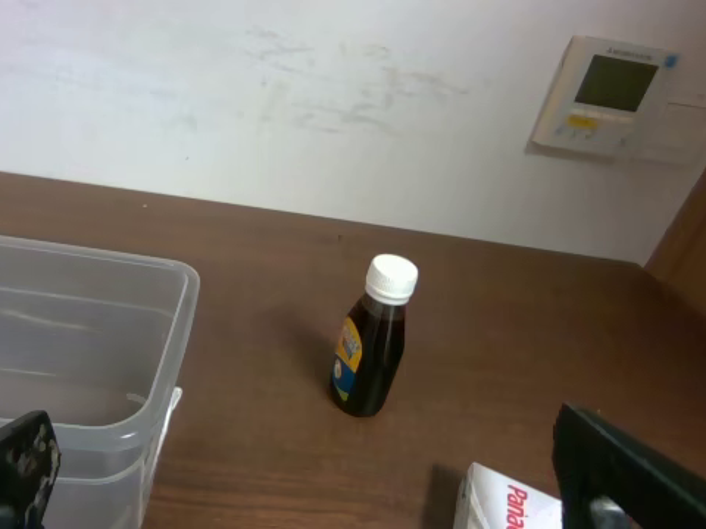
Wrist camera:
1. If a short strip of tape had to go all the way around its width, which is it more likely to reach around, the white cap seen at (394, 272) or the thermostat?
the white cap
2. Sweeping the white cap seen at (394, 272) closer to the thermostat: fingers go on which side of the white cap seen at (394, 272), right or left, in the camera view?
left
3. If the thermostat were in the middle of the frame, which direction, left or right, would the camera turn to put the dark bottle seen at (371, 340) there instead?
left
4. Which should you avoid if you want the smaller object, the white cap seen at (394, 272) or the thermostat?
the thermostat
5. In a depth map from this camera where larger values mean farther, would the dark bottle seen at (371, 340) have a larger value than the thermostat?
no
